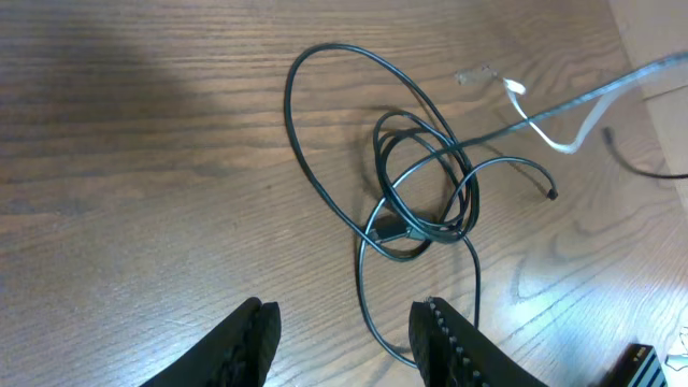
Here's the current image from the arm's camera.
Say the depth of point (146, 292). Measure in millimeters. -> 218mm
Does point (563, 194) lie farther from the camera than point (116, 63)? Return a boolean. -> True
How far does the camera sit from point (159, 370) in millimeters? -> 214mm
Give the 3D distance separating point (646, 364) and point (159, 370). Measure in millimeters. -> 597mm
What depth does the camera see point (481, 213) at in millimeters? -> 390mm
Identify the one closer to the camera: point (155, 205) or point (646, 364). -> Point (155, 205)
